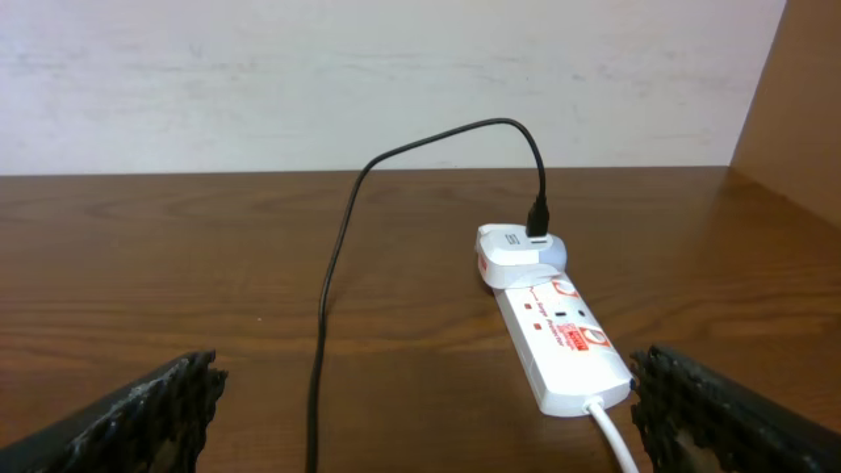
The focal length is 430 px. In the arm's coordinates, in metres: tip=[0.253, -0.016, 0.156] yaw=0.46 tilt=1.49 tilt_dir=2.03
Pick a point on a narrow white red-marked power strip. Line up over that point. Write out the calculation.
Narrow white red-marked power strip: at (573, 365)
Spot straight below the gripper: below the picture
Offset right in the picture ≈ 0.102 m
Offset up in the picture ≈ 0.137 m
Picture right, in the arm's axes = (cos(yaw), sin(yaw)) = (cos(0.46), sin(0.46)) = (0.896, 0.444)
Picture up, in the arm's axes = (-sin(yaw), cos(yaw)) = (-0.444, 0.896)
Move = offset right × picture right + offset up × picture up = 0.102 × (0.896, 0.444) + 0.137 × (-0.444, 0.896) = (0.031, 0.168) m
New position = tip + move = (0.253, -0.016) + (0.031, 0.168) = (0.284, 0.152) m
Distance to move = √(0.031² + 0.168²) = 0.171 m
Lined up before moving (within 0.02 m)? 0.171 ≥ 0.02, so no
